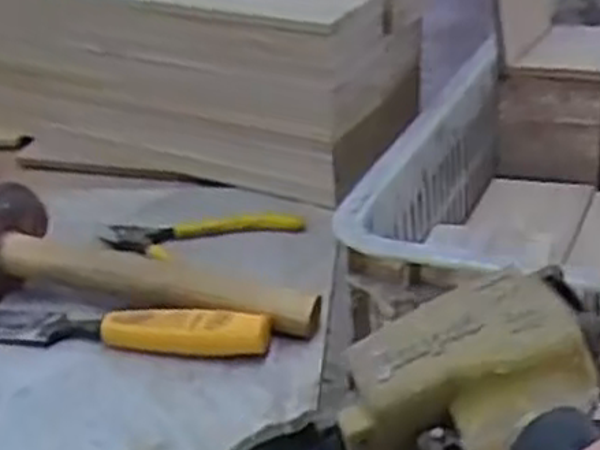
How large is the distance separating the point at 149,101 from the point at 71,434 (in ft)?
1.123

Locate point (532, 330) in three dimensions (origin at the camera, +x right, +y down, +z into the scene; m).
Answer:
(0.092, 0.041, 0.373)

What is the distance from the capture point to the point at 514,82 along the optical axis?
0.827 m

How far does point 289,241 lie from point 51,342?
198mm

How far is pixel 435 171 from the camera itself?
716 millimetres

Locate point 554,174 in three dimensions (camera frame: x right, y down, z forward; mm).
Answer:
(236, -47, 882)

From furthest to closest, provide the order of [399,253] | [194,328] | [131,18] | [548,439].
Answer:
[131,18] > [194,328] > [399,253] > [548,439]

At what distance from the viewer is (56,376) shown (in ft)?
2.012

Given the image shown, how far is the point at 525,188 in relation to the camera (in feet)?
2.785

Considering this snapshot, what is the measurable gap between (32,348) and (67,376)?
38 millimetres

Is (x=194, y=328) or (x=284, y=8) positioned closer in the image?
(x=194, y=328)

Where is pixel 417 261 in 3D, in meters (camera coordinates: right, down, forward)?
(0.066, 0.021, 0.531)

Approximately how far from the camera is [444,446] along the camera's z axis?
0.369 meters

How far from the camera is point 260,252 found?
0.745m

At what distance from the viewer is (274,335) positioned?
625 mm

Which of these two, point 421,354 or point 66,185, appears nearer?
point 421,354

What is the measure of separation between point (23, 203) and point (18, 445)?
0.205 metres

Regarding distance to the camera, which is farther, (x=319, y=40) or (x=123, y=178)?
(x=123, y=178)

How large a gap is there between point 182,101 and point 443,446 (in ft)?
1.618

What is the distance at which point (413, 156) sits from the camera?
66.8 centimetres

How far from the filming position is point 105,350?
625mm

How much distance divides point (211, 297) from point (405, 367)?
27.9cm

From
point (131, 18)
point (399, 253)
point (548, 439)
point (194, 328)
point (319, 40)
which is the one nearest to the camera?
point (548, 439)
